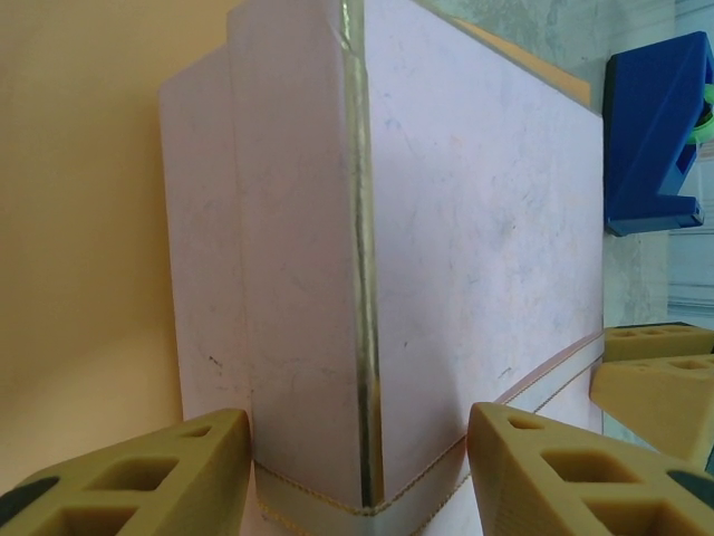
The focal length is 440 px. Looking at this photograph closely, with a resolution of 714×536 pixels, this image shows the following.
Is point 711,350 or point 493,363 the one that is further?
point 711,350

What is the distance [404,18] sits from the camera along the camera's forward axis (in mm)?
75

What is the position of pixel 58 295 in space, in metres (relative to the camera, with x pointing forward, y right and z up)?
(0.105, -0.072, -0.007)

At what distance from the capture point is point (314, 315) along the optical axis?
7.3cm

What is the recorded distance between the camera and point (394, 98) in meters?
0.074

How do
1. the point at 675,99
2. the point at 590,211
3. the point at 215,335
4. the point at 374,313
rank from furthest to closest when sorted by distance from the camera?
the point at 675,99, the point at 590,211, the point at 215,335, the point at 374,313

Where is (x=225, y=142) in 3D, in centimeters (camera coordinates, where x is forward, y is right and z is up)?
(9.1, -2.7, 2.6)

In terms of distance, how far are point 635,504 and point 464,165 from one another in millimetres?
65

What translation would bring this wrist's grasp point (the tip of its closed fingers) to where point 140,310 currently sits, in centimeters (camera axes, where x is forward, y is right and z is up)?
(2.5, -5.9, 2.2)

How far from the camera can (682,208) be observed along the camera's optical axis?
326mm

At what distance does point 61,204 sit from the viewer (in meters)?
0.105

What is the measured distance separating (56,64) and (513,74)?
113 mm

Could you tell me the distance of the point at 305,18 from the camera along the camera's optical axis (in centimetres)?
6.9

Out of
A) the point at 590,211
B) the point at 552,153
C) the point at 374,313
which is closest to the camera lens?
the point at 374,313

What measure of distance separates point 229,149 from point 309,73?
29 millimetres

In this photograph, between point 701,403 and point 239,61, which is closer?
point 239,61

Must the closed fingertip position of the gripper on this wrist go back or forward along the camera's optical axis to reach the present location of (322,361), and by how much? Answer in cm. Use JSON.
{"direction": "back", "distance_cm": 2.2}

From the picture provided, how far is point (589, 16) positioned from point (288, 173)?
38.5 cm

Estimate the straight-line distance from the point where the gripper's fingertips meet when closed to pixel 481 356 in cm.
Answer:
3.2

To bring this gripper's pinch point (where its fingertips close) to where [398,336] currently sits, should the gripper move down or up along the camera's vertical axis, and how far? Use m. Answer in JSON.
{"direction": "up", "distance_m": 0.022}

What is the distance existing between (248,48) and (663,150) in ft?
1.221

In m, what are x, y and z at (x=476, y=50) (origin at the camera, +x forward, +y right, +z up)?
(0.096, 0.028, 0.048)

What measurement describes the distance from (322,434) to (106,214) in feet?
0.268

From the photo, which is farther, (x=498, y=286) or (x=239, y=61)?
(x=498, y=286)

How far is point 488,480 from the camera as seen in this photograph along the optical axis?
82mm

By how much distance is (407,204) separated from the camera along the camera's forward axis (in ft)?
0.252

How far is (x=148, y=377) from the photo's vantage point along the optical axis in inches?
4.74
